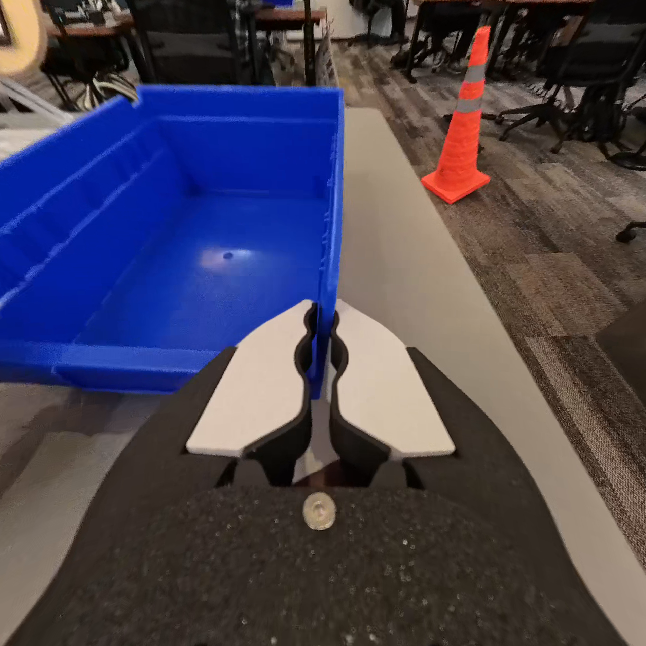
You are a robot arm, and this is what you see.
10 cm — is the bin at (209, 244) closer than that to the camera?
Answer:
No.
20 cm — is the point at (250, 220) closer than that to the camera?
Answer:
No.
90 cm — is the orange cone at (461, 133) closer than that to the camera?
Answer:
No.
